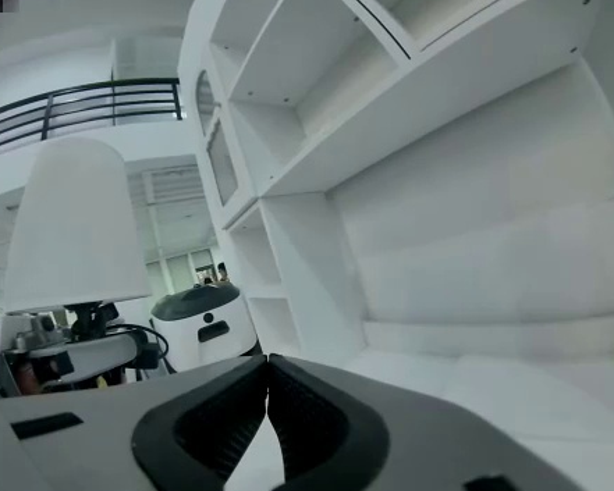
I want to know how far point (262, 299) is from the camera. [cm] Leave out the unit. -> 73.3
I want to know how far point (259, 77) is from the camera. [cm] Leave out the unit. -> 46.7
I want to know how far point (404, 73) is from the camera. [cm] Leave out the unit. -> 20.4
I want to know how far point (96, 188) is from the camera. [cm] Leave out the unit. -> 14.3
I want to know how far point (436, 149) is from the camera. [cm] Leave out the unit. -> 41.2
I want to know how far point (265, 114) is from the camera. [cm] Leave out the unit. -> 57.0
